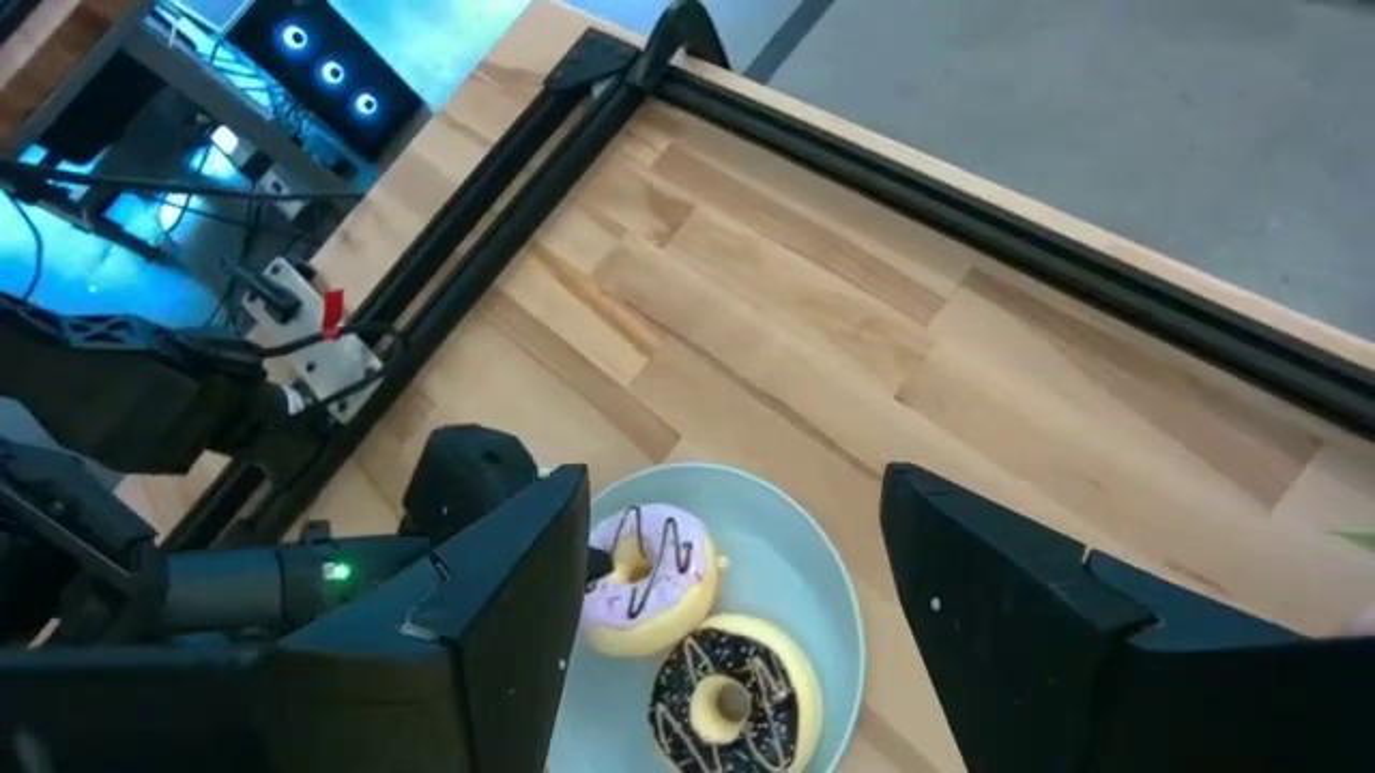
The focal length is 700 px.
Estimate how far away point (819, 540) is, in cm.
35.2
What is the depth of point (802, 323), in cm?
41.8
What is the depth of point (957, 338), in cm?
38.1
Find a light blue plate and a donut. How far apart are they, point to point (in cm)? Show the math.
Light blue plate: pixel (785, 580), depth ≈ 36.2 cm
Donut: pixel (737, 688), depth ≈ 33.1 cm
Offset across the image ≈ 5.0 cm
Depth offset = 36.2 - 33.1 = 3.1 cm
Total distance = √(offset across the image² + depth offset²) = √(5.0² + 3.1²) = 5.9 cm
